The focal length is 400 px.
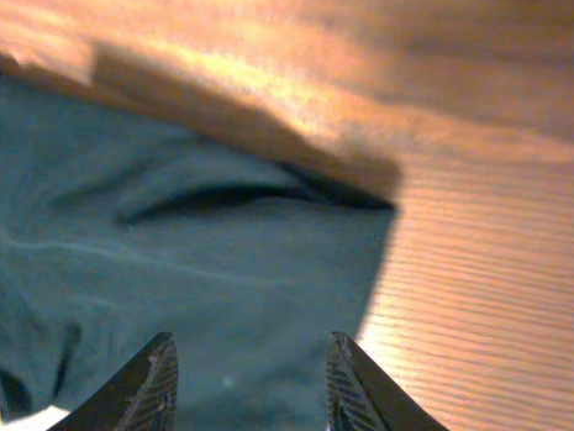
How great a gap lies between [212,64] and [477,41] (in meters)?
0.127

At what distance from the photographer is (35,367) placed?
237mm

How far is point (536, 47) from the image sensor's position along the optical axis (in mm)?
195

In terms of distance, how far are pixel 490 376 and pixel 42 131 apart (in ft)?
0.907

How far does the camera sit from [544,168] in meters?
0.203

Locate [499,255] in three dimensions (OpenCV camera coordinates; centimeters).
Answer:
(10.6, 2.0, 20.9)

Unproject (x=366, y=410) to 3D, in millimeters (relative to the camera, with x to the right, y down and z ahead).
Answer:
(13, 32, 67)

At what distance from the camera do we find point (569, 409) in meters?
0.219

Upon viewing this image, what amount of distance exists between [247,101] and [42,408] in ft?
0.747

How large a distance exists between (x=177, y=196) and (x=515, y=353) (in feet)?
0.642

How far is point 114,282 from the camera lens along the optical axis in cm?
22.8

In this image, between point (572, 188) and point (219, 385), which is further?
point (219, 385)

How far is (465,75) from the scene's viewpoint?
0.650 ft

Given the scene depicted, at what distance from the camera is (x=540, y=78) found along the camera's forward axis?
0.646 ft

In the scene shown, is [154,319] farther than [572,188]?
Yes

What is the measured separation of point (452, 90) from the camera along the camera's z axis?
0.654 ft

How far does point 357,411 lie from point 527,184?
0.175 metres

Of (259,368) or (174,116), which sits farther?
(259,368)

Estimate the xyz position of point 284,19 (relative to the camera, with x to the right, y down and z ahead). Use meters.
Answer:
(-0.002, -0.097, 0.198)

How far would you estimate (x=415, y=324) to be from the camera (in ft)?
0.710

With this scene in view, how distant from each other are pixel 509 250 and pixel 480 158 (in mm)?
48
